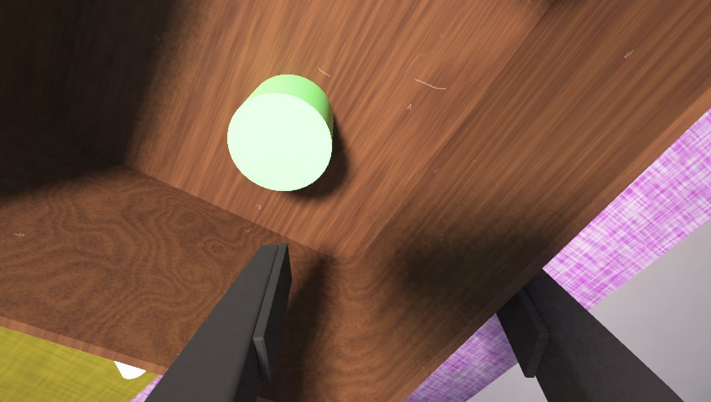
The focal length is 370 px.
Tell me how far into the scene point (478, 146) sits, measured from the camera. Answer in centimeters. Use a full sentence.

From the viewpoint of this photo, point (478, 146) is 12.5 centimetres away.

Tell me how far into the scene point (152, 46) sits, measured from the camera. Answer in centimeters. Use a full sentence.

From the viewpoint of this photo, point (152, 46) is 12.7 centimetres away.

Tell me how far into the scene point (84, 178) sits, measured from the camera. Answer in centimeters. Use a full sentence.

From the viewpoint of this photo, point (84, 178) is 13.0 centimetres away.

Tell me how far into the scene the bin at (397, 200) sits, measured from the camera. Answer in centimeters. Use a full sentence.

From the viewpoint of this photo, the bin at (397, 200) is 15.9 centimetres away.

Tell me how far into the scene the cylinder at (282, 133) sits, measured from the camera. Answer in centimeters. Use a full sentence.

From the viewpoint of this photo, the cylinder at (282, 133) is 11.4 centimetres away.

Tell me how far into the scene point (377, 246) sits, measured from the camera. Answer in centimeters. Use a full sentence.

From the viewpoint of this photo, point (377, 246) is 16.2 centimetres away.

At what distance from the camera does point (222, 205) appear (centimeters)? Use a full sentence.

The photo places point (222, 205) at a depth of 15.8 centimetres.

